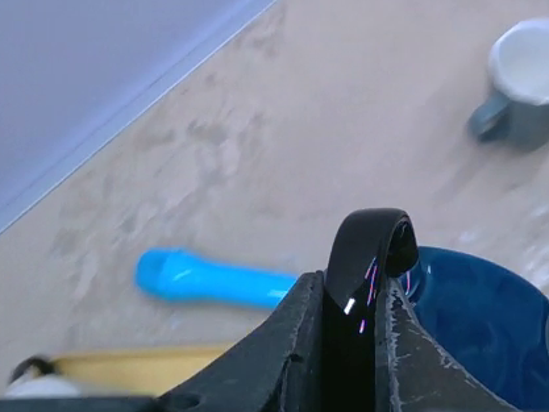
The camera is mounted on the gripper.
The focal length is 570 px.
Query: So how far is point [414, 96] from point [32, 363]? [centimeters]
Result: About 43 cm
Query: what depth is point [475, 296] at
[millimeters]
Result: About 156 mm
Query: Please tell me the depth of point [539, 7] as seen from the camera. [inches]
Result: About 23 in
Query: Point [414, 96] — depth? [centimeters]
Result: About 58 cm
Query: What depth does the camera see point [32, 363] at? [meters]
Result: About 0.54 m
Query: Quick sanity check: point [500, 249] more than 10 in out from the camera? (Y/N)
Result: Y
